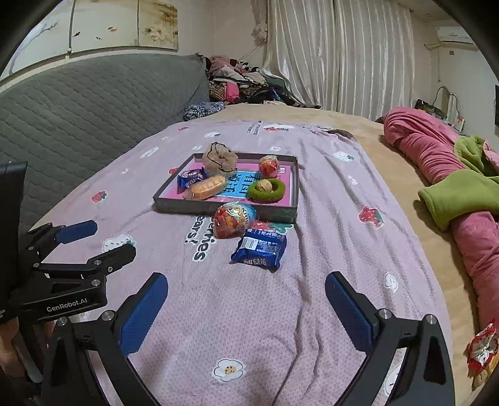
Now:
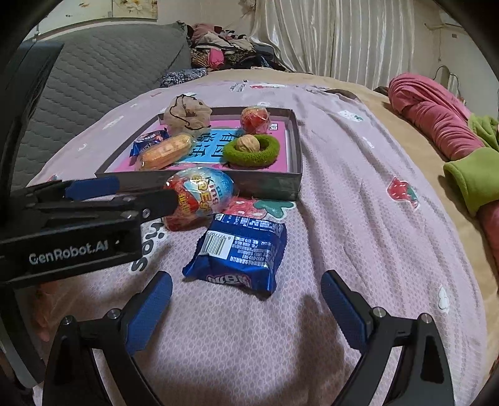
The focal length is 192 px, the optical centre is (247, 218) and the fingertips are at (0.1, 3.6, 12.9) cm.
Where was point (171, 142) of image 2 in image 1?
[211, 181]
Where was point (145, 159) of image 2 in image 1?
[194, 191]
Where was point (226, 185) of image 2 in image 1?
[252, 213]
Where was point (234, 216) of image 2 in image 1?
[258, 230]
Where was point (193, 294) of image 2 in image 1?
[236, 269]
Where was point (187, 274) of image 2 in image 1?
[233, 259]
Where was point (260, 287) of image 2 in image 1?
[271, 264]
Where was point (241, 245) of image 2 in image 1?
[262, 244]
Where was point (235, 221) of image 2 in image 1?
[258, 233]
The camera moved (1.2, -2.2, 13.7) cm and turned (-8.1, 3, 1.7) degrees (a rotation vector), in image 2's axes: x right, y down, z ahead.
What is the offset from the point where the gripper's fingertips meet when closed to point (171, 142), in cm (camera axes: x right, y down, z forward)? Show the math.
Match in image 1: (211, 181)
Lens distortion: too large to triangulate
Depth: about 25.5 cm
Right of the camera: about -11.4 cm
Down from the camera: about -11.3 cm
From the fingertips = (right, down, depth) - fingertips = (-11.4, -11.3, 25.5) - (0.1, 3.6, 12.9) = (-11.5, -14.9, 12.6) cm
Between the fingers? no
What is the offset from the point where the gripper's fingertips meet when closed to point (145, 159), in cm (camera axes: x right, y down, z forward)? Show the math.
Match in image 1: (194, 191)
Lens distortion: too large to triangulate
Depth: about 23.8 cm
Right of the camera: about -14.6 cm
Down from the camera: about -8.5 cm
From the fingertips = (right, down, depth) - fingertips = (-14.6, -8.5, 23.8) - (0.1, 3.6, 12.9) = (-14.7, -12.1, 10.9) cm
Between the fingers? no
